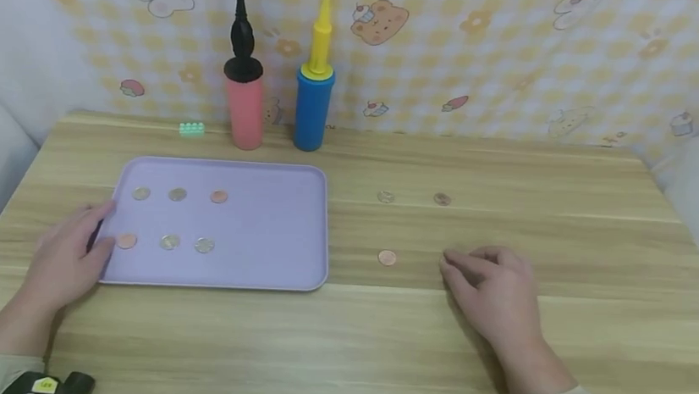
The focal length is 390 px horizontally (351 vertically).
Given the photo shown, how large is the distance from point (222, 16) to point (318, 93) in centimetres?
16.3

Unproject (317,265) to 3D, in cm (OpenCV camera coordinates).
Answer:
(-4.3, 9.9, 51.5)

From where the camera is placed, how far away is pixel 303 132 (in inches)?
24.30

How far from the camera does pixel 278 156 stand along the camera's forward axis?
0.64m

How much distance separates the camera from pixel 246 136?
1.974 feet

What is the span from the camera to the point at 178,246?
1.657 feet

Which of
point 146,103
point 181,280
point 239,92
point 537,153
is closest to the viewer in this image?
point 181,280

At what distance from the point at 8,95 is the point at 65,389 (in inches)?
18.18

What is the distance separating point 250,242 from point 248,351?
0.15 metres

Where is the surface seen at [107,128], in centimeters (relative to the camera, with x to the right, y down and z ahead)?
(-38.9, -12.1, 58.9)

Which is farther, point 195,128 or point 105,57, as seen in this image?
point 195,128

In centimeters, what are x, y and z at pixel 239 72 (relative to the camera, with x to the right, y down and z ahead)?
(-14.4, -18.2, 49.7)

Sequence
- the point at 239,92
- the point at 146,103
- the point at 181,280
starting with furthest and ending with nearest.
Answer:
the point at 146,103, the point at 239,92, the point at 181,280

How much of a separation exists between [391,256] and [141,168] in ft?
1.29

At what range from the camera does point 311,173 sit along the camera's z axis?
606 mm

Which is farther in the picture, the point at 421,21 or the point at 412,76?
the point at 412,76

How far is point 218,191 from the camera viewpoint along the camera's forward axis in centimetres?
56.3

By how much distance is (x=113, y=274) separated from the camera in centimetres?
46.3

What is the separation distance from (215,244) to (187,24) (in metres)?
0.32

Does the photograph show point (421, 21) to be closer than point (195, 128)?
Yes

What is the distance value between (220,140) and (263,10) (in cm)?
24.7

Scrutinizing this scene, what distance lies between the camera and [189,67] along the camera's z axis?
1.784ft

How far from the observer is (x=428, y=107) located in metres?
0.64
